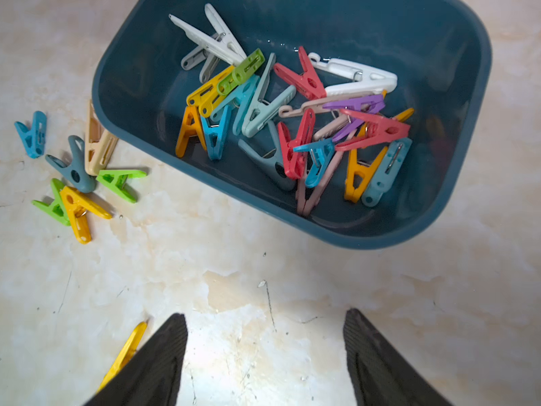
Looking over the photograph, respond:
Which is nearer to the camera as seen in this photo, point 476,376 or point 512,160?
point 476,376

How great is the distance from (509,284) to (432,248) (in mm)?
51

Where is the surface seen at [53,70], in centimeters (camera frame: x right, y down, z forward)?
(-26.2, -14.9, 26.5)

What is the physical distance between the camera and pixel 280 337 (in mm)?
174

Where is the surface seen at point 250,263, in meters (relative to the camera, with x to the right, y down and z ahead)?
(-0.017, 0.046, 0.188)

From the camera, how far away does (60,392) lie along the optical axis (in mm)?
184

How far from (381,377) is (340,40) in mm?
218

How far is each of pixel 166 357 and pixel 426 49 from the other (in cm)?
22.9

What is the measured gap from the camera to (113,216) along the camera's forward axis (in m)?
0.214

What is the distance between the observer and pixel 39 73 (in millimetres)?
267

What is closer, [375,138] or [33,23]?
[375,138]

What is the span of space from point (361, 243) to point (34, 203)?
293mm

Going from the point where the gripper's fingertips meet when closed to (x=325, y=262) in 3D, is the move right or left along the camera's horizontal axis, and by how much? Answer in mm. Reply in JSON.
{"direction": "right", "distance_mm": 44}

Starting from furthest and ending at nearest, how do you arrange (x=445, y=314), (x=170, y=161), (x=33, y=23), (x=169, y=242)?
(x=33, y=23), (x=169, y=242), (x=445, y=314), (x=170, y=161)

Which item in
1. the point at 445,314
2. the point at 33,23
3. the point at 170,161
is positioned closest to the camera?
the point at 170,161

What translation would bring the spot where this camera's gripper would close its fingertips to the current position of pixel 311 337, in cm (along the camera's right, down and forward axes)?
(3.1, 4.4, 7.5)

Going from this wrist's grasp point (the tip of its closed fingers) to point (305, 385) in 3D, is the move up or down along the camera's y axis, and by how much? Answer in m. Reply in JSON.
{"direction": "down", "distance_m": 0.072}

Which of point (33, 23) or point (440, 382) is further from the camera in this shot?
point (33, 23)

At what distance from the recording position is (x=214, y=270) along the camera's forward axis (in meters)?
0.190

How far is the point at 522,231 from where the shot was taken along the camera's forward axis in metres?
0.169

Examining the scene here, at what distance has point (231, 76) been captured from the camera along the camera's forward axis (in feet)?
0.680

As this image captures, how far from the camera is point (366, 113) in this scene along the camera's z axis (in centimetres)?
16.5

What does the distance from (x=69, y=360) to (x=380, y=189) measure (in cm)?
27.8

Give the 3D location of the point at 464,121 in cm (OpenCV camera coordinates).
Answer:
(10.6, -4.2, 12.6)

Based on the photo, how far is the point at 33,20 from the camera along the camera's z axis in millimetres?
291

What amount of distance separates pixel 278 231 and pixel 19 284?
248mm

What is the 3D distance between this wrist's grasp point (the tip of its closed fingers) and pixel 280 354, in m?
0.094
